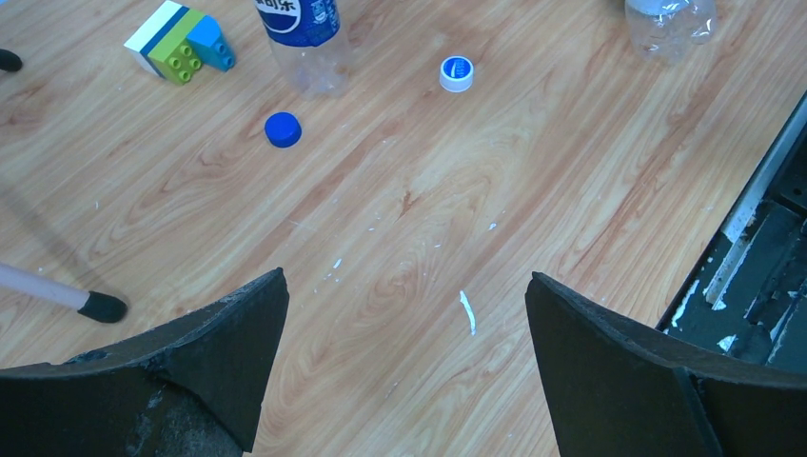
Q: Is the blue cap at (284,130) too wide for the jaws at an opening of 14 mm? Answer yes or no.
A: Yes.
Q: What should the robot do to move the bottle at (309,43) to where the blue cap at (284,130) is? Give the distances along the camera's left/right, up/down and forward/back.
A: Left by 32 mm, then down by 57 mm, then forward by 40 mm.
